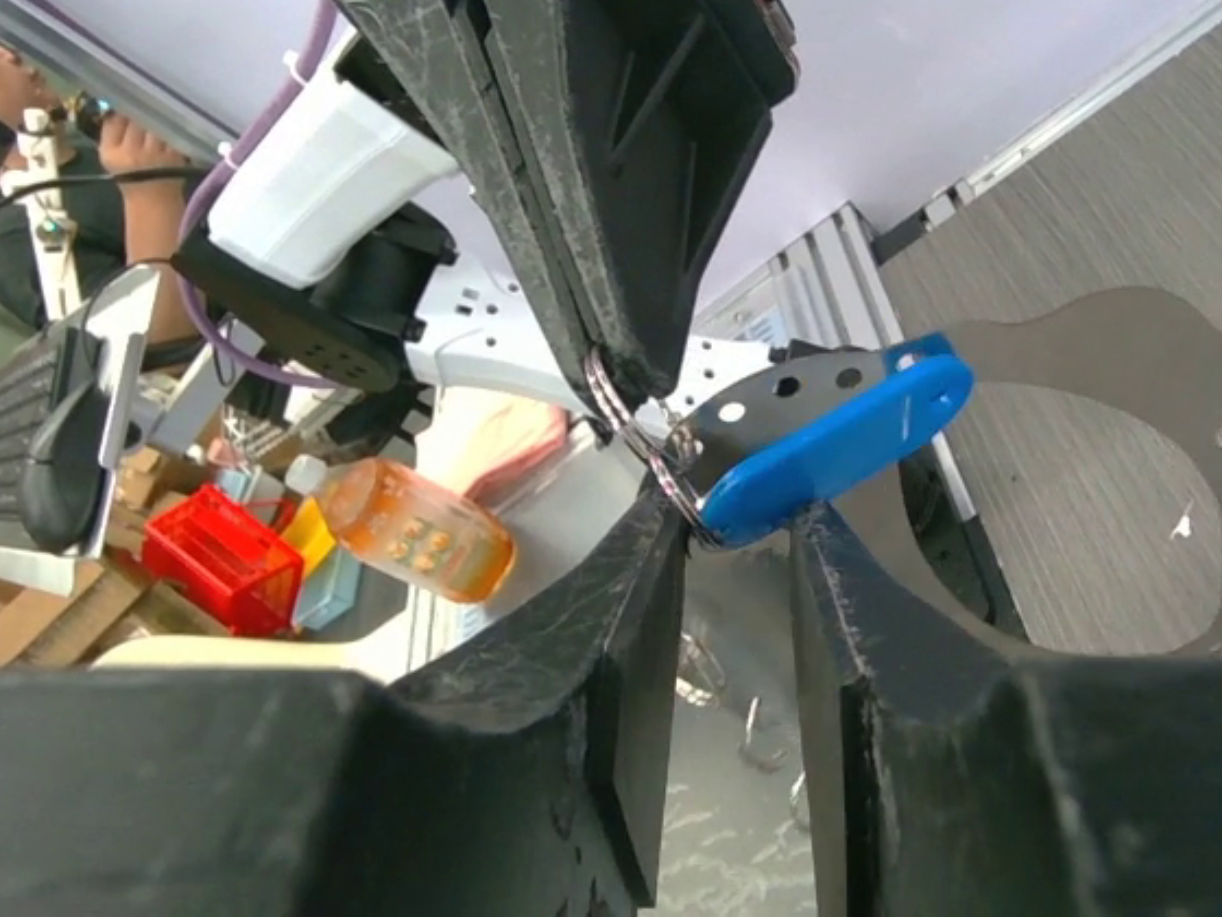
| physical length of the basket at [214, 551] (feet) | 1.6 |
